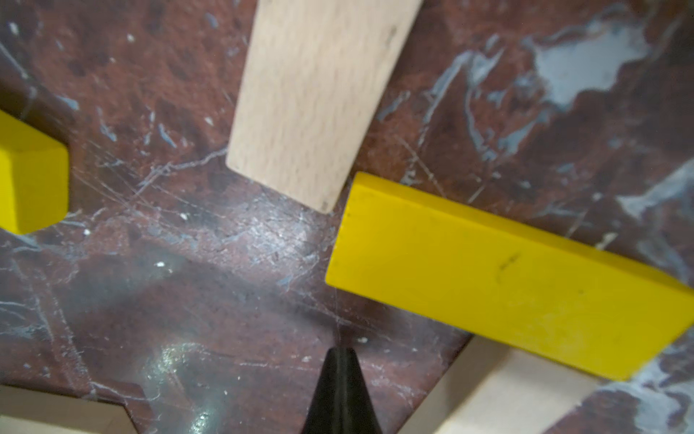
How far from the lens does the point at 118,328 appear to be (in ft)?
0.378

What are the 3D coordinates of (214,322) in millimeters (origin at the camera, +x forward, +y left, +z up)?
(105, 54, -42)

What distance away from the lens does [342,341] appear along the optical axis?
0.099 m

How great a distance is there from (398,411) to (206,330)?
92 mm

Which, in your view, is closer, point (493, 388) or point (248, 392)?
point (493, 388)

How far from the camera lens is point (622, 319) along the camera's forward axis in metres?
0.062

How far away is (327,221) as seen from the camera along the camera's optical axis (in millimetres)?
79

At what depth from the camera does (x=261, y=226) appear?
84 millimetres

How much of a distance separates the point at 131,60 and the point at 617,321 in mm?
147

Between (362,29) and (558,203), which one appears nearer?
(362,29)

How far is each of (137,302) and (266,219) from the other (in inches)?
3.01

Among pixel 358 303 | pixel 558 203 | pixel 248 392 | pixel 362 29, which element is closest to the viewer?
pixel 362 29

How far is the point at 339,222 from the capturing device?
79 mm

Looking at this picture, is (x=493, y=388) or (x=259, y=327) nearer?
(x=493, y=388)

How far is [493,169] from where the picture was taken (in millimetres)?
67

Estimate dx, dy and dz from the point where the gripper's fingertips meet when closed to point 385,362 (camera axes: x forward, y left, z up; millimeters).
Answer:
(5, -18, -5)

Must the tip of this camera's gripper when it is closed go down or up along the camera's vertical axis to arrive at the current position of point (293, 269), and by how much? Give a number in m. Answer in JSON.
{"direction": "up", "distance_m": 0.033}

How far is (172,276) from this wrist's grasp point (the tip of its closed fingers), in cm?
7.3

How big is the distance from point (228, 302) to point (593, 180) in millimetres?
124

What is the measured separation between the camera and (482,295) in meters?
0.065

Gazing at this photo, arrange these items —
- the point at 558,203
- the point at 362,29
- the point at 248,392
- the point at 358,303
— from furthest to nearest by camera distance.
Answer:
the point at 248,392, the point at 358,303, the point at 558,203, the point at 362,29

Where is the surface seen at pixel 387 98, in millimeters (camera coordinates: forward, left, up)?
(64, -13, 29)

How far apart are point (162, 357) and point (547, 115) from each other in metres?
0.173

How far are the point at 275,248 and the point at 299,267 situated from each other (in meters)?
0.010

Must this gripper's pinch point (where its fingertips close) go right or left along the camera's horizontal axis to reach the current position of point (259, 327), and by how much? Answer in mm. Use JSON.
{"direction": "left", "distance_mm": 34}

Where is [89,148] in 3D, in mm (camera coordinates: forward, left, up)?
(82, 84, 22)

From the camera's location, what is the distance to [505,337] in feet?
0.226
